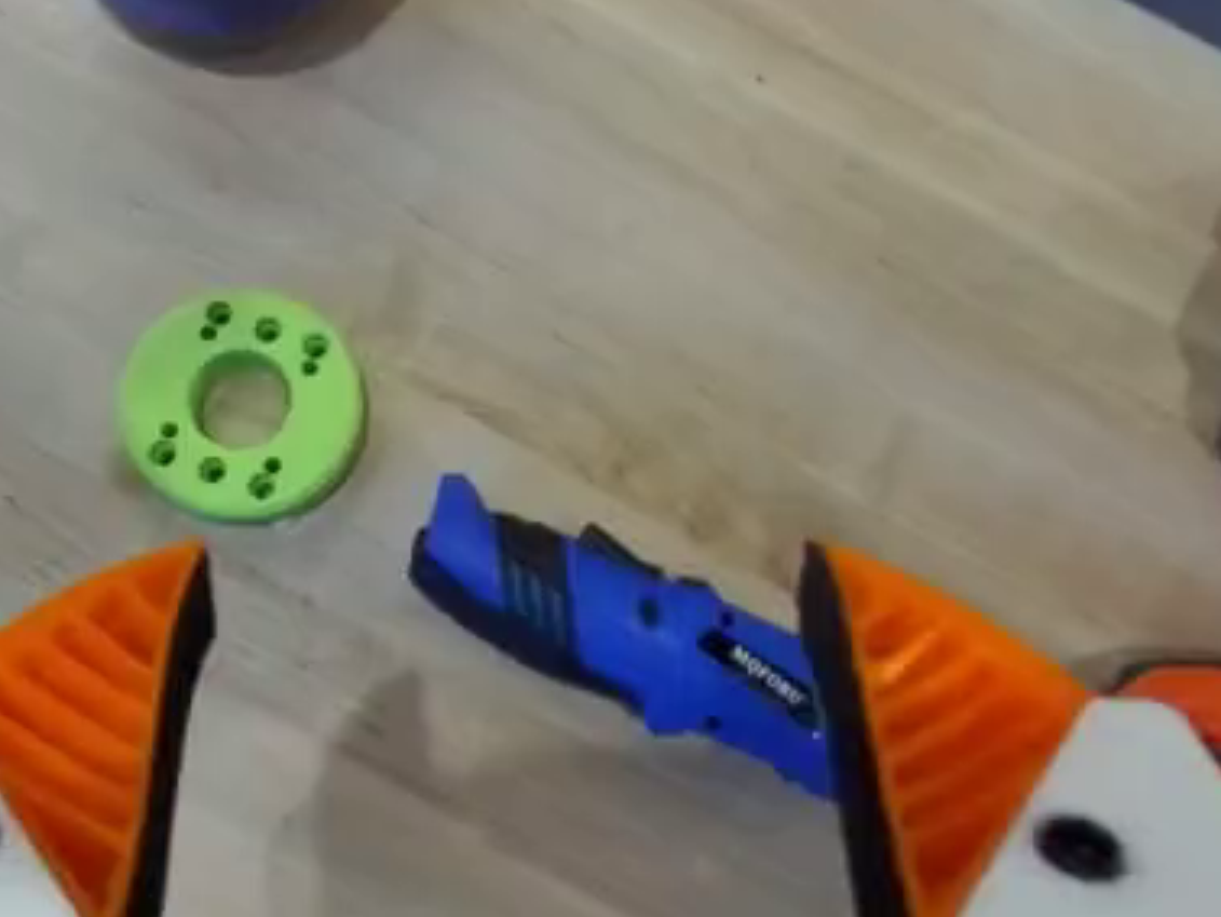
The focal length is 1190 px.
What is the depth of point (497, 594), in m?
0.415
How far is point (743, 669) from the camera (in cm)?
41.1
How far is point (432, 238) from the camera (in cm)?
47.5
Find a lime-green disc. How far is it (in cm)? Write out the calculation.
Location: (234, 332)
Edge pixels: (121, 406), (364, 406)
Span in the image = 364 - 121 = 243 px
Actual span ~ 8.8 cm
Distance = focal length * actual span / span in the image = 1190 * 8.8 / 243 = 43.1 cm
